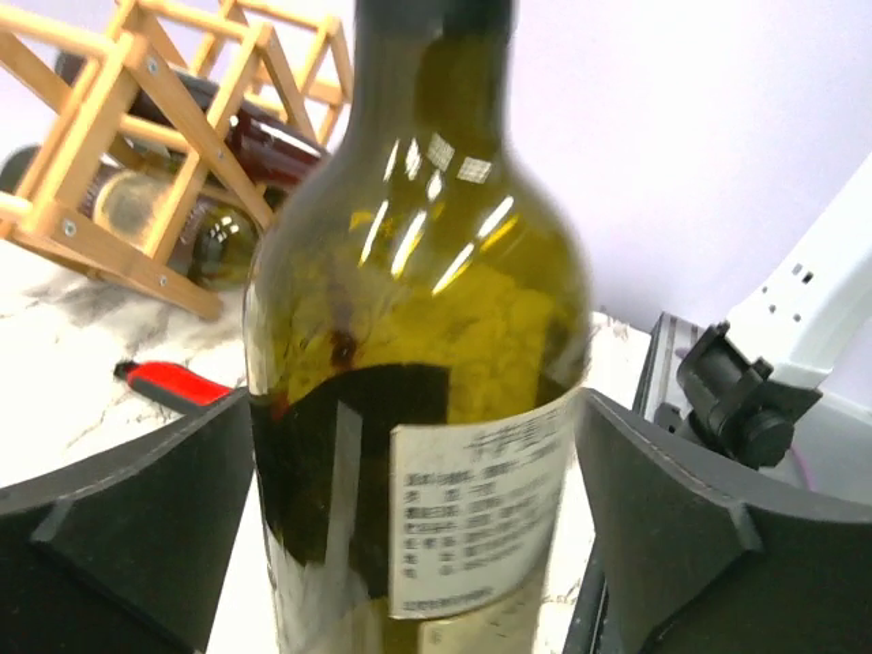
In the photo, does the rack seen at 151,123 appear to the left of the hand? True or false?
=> true
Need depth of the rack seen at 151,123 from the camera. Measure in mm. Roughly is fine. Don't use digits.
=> four hundred thirty-seven millimetres
